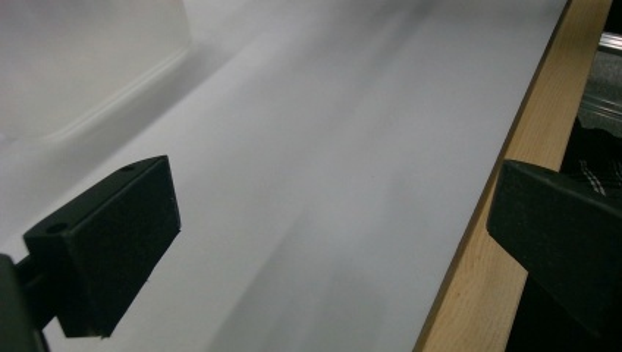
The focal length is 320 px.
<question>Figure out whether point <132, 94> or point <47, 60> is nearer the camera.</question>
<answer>Point <47, 60></answer>
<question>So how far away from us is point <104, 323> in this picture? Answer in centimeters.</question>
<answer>About 6.3 centimeters</answer>
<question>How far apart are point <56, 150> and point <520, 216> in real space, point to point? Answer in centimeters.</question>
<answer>About 22.7 centimeters</answer>
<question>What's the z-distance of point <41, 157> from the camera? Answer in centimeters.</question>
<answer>About 18.0 centimeters</answer>
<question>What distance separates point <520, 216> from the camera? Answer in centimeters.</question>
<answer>About 7.9 centimeters</answer>
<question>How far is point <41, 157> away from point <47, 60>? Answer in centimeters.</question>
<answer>About 5.6 centimeters</answer>
